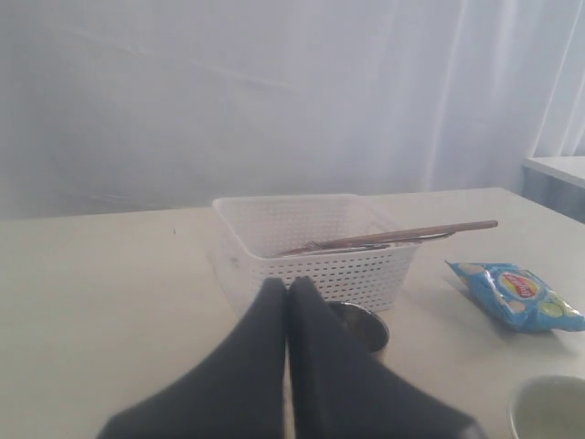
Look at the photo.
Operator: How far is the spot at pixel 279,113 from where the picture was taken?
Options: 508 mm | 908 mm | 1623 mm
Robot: 908 mm
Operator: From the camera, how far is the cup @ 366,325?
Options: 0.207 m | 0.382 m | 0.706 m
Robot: 0.382 m
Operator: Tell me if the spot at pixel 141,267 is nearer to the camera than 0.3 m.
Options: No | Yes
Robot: No
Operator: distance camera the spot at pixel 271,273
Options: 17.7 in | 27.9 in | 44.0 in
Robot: 17.7 in
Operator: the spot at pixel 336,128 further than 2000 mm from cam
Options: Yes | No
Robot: No
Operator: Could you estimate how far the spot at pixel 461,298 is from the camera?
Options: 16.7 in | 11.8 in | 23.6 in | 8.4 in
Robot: 23.6 in
